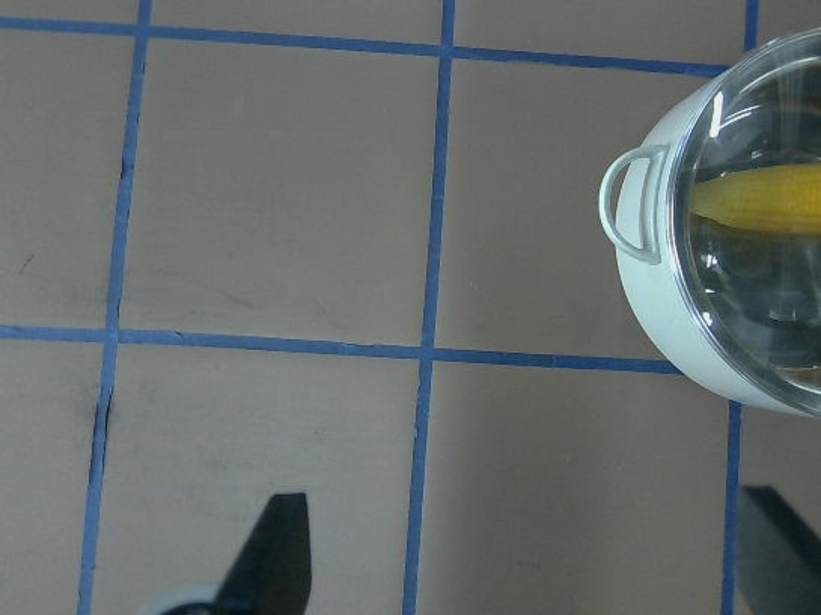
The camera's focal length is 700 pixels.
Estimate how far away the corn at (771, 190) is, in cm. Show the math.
Actual size ≈ 4.4 cm
Edges: (771, 168), (771, 232)
Size in pixels = 232 - 168 = 64 px
Depth = focal length · actual size / size in pixels = 700 · 4.4 / 64 = 48.1 cm
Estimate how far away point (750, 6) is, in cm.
56.3
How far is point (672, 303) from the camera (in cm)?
43.0
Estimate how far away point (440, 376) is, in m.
0.534
